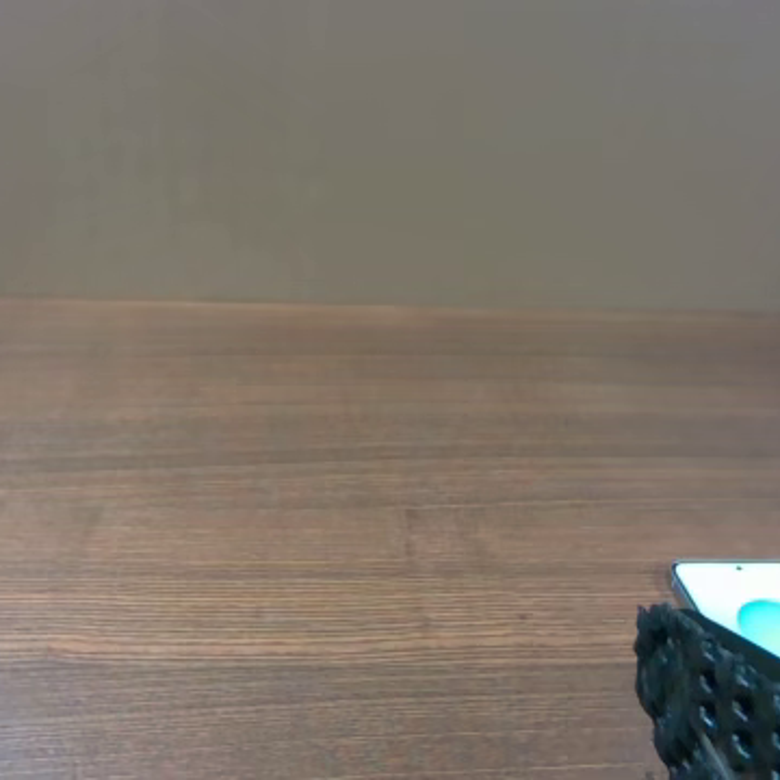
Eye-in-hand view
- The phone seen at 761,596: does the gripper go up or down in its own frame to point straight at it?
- Down
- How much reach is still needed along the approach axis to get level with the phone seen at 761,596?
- 18.5 cm
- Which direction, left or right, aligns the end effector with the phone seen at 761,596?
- Right
